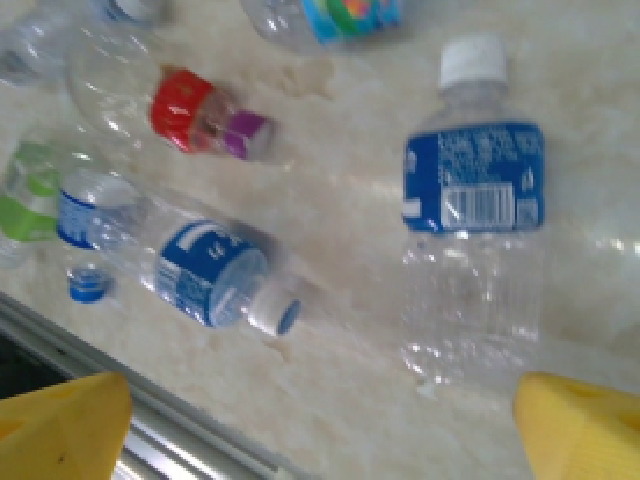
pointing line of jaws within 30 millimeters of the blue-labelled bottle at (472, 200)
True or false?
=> False.
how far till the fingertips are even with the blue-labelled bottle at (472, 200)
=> About 89 millimeters.
